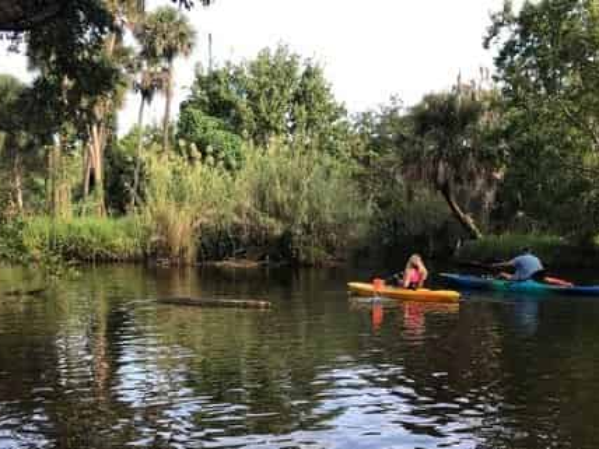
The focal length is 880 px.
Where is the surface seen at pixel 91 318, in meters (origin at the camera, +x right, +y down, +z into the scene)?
(-4.46, 2.01, 18.90)

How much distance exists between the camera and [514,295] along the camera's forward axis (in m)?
23.3

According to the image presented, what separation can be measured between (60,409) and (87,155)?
38.4m

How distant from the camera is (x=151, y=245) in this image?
3759cm

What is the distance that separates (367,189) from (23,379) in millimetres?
37996

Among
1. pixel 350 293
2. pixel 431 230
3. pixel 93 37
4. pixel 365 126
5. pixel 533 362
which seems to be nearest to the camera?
pixel 533 362

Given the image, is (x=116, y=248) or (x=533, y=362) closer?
(x=533, y=362)

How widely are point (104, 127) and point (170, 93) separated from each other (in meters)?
3.96

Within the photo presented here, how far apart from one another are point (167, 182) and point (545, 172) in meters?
15.6

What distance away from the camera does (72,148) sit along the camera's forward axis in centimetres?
5414

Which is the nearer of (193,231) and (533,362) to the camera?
(533,362)

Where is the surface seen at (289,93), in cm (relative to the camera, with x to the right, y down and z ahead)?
(-63, -797, 5320)

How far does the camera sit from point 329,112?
5433 cm

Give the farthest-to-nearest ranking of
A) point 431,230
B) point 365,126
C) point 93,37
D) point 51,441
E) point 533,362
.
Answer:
point 365,126, point 431,230, point 93,37, point 533,362, point 51,441

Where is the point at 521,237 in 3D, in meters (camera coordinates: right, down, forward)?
(10.08, 0.57, 39.81)

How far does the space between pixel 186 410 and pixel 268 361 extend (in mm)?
3447

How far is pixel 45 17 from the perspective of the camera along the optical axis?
1391 cm

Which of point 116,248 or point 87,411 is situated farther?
point 116,248

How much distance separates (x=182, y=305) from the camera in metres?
20.9

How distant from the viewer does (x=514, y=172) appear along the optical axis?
37102 mm

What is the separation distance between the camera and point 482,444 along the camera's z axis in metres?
8.48

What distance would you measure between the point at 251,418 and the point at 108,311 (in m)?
11.3

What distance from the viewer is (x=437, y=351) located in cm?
1422
